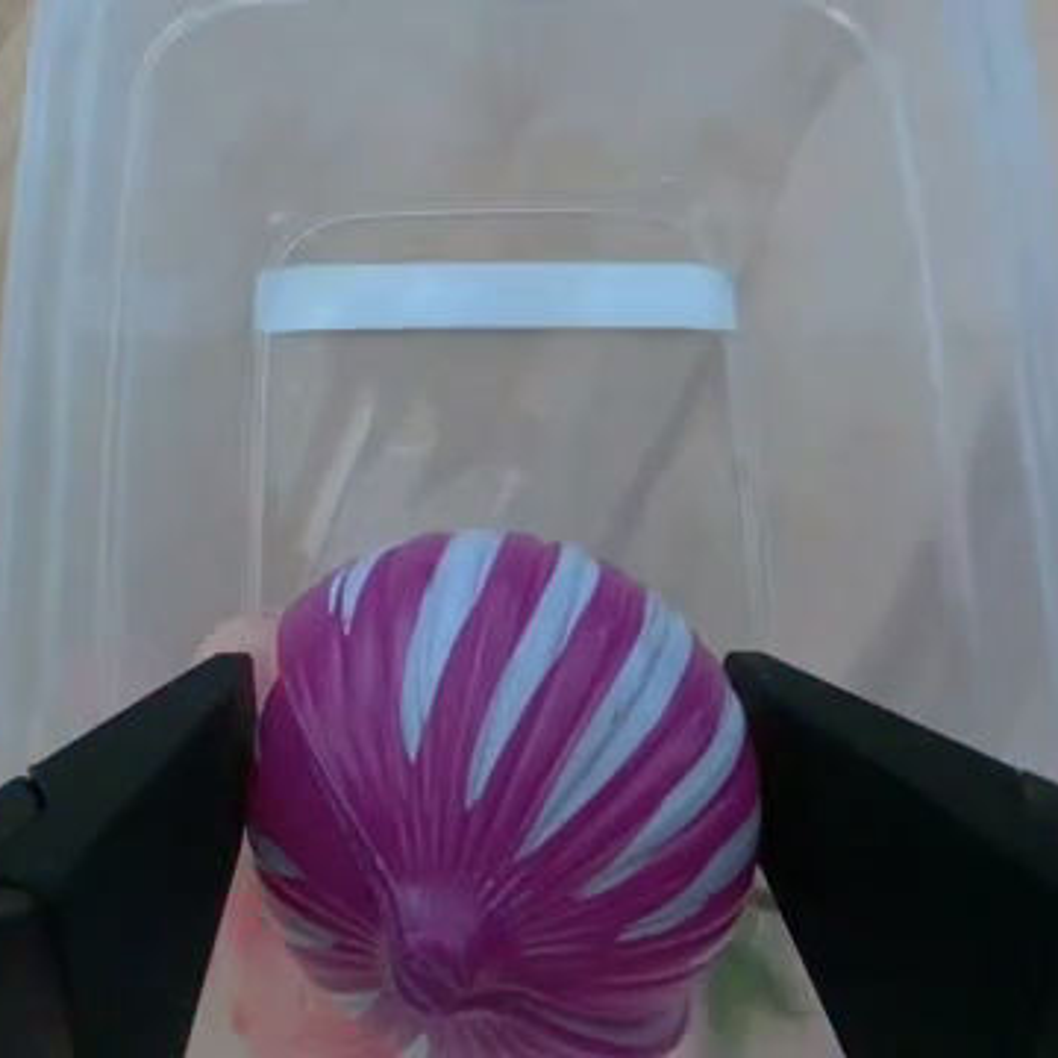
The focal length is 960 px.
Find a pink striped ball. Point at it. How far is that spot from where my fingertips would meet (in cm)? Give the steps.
Where the fingertips would meet: at (498, 704), depth ≈ 11.0 cm
Pink striped ball: at (509, 818), depth ≈ 8.1 cm
Ahead = object depth − fingertip depth = 8.1 − 11.0 = -2.9 cm
Right of the fingertips ≈ -0.2 cm
Down from the fingertips ≈ 0.5 cm
Total distance = √(ahead² + right² + down²) = √((-2.9)² + (-0.2)² + 0.5²) = 2.9 cm
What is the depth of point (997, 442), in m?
0.16
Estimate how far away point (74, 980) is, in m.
0.06
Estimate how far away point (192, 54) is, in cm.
17.5
